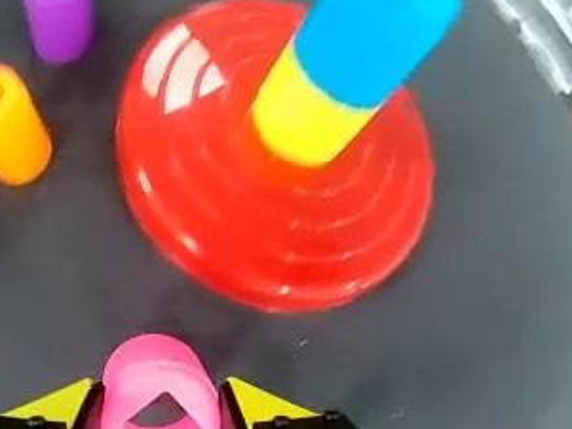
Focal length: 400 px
- the purple cylinder at [57, 4] or the spot at pixel [434, 321] in front: purple cylinder at [57, 4]
- camera range to the orange cylinder at [4, 120] (millimeters): 118
- the blue cylinder at [375, 10] z-depth (millimeters): 107
